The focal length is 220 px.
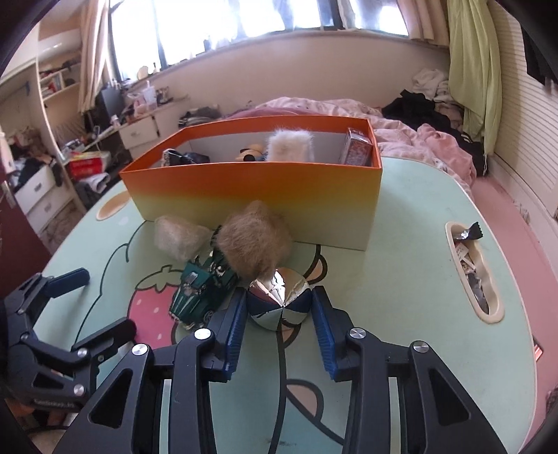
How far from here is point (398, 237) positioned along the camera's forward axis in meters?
0.158

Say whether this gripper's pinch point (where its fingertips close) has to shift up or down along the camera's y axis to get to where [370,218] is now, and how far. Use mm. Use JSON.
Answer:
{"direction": "up", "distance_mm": 49}

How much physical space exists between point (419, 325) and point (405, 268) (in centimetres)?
4.6

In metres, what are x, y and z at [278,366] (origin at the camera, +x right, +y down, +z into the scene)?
(0.000, 0.070, 0.103)

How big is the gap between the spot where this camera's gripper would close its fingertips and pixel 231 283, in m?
0.034

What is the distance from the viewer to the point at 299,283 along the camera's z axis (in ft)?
0.371

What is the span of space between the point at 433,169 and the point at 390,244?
18.3cm

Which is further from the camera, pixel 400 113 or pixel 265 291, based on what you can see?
pixel 400 113

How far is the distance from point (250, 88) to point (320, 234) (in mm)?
1436

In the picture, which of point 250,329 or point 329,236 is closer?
point 250,329

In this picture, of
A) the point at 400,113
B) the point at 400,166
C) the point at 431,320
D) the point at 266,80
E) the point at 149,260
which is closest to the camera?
the point at 431,320

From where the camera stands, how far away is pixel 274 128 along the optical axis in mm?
225

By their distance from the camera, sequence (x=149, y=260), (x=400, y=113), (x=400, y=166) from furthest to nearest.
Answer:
(x=400, y=113)
(x=400, y=166)
(x=149, y=260)

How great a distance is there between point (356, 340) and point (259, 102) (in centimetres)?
151.1

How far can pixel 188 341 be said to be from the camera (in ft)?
0.232

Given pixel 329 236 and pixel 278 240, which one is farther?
pixel 329 236

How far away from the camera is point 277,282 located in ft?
0.371

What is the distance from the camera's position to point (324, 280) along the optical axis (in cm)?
14.0

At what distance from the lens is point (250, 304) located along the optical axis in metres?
0.111

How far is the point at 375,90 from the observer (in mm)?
986

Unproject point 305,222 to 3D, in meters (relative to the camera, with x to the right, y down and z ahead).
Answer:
(0.019, -0.011, 0.149)

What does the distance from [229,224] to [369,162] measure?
0.120 meters

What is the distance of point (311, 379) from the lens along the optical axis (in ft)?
0.311

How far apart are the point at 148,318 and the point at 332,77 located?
4.676 feet

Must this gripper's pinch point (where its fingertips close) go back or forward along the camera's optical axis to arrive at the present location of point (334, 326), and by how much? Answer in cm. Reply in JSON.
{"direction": "back", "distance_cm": 4.7}

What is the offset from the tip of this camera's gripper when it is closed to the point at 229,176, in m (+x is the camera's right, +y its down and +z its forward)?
(-0.034, -0.077, 0.007)

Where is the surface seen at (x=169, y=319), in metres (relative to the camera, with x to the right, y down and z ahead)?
(-0.076, 0.057, 0.129)
